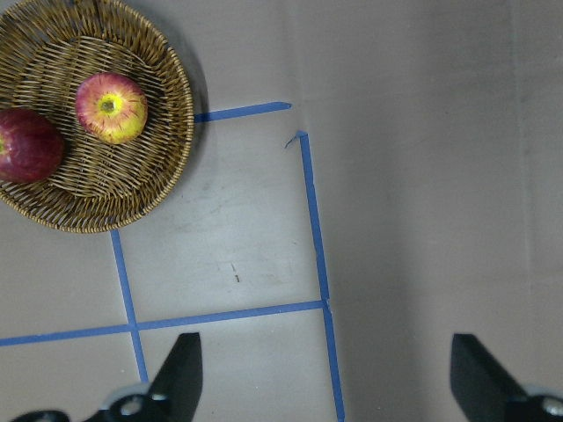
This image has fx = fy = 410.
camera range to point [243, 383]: 20 in.
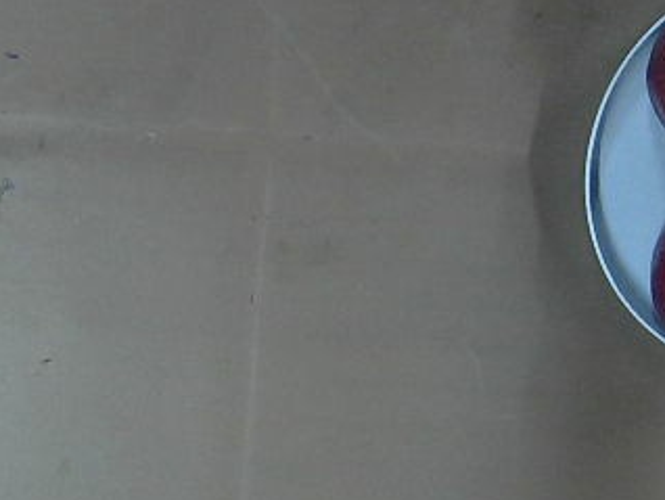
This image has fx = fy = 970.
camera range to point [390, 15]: 18 in.
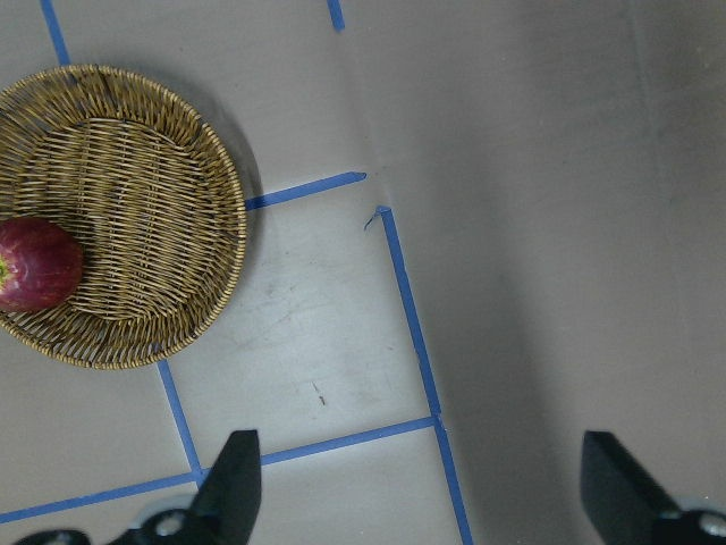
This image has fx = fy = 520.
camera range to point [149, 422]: 20 in.
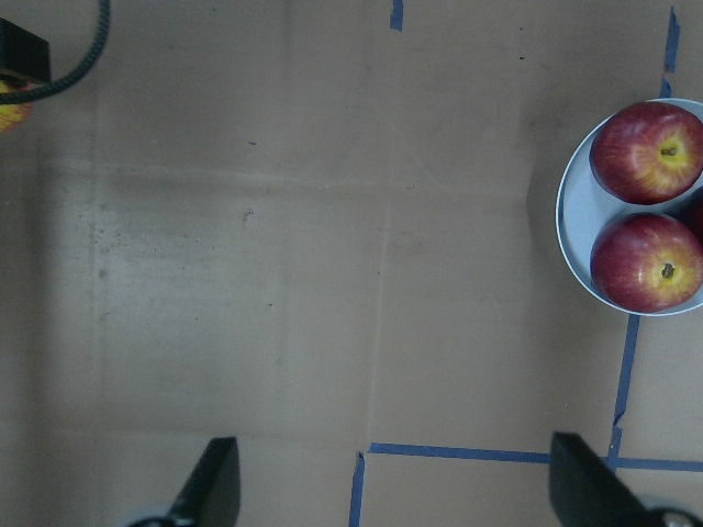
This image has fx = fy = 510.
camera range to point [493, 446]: 19 in.
